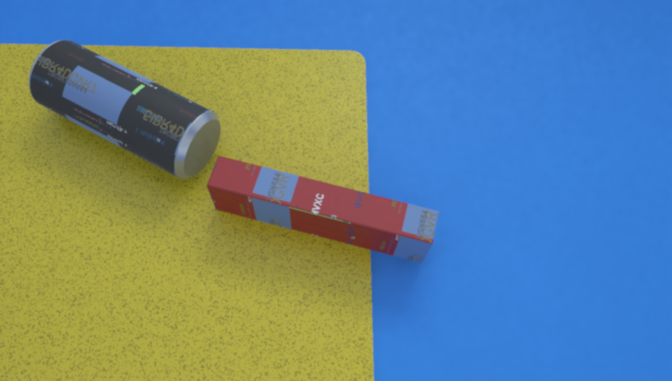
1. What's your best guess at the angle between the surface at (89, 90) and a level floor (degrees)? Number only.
21
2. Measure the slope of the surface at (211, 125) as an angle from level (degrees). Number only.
90
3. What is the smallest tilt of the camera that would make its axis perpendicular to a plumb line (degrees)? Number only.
65
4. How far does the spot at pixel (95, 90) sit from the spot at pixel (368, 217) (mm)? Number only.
208
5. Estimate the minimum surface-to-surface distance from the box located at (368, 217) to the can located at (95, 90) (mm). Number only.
19
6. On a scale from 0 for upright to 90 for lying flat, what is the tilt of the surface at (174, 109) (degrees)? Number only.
76
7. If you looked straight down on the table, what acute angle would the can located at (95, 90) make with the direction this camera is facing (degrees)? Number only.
66
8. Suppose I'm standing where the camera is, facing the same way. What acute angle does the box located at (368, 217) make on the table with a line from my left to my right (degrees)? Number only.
15
